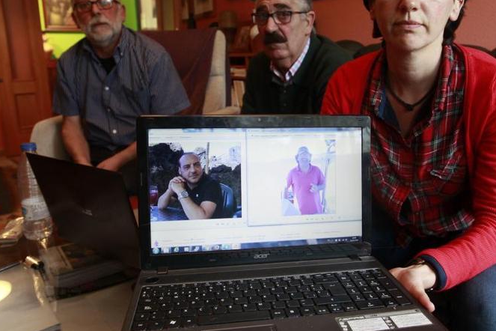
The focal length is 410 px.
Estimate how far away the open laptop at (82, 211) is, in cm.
79.0
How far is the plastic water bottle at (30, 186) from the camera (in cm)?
110.2
